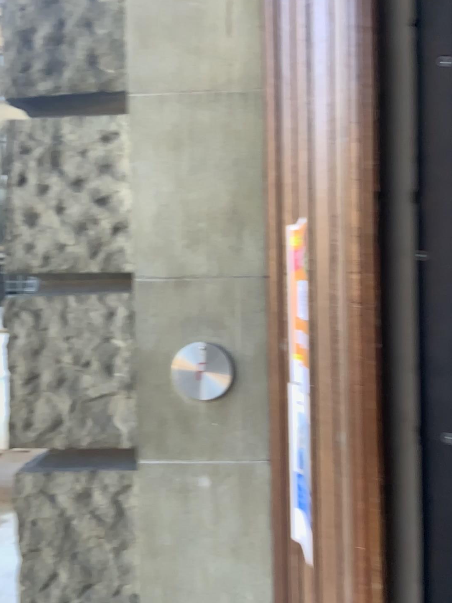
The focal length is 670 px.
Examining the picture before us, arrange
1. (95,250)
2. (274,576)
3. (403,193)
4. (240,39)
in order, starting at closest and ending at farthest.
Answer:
1. (403,193)
2. (274,576)
3. (240,39)
4. (95,250)

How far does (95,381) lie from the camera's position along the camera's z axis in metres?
1.96

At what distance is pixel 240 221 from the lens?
184 centimetres

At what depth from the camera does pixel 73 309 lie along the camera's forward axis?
6.44ft

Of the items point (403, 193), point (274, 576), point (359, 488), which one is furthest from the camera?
point (274, 576)

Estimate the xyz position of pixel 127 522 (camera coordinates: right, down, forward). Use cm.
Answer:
(-28, 64, 195)

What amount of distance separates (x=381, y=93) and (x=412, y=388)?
23cm

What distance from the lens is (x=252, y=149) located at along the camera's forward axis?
72.3 inches

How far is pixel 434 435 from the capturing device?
519 millimetres

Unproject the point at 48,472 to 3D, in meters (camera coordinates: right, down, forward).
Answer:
(-0.51, 0.50, 1.97)

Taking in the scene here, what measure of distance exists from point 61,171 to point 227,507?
107 cm

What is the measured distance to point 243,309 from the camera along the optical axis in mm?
1848

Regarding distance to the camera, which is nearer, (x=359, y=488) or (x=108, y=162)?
(x=359, y=488)

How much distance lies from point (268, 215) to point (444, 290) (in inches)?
18.5

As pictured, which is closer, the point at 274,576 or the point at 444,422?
the point at 444,422

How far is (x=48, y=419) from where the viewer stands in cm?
198

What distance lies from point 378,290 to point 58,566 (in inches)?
69.7

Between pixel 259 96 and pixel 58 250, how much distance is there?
28.7 inches

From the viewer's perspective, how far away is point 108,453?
6.42 ft

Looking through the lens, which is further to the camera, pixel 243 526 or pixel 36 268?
pixel 36 268

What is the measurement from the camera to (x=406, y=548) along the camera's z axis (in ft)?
1.74

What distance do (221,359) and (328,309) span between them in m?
1.18

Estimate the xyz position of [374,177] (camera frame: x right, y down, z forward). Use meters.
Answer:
(0.11, -0.10, 0.51)
